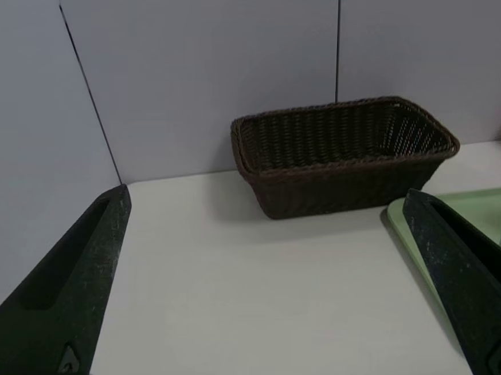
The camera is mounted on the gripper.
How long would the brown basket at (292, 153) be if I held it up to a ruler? 28.6 centimeters
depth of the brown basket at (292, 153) 64.3 centimeters
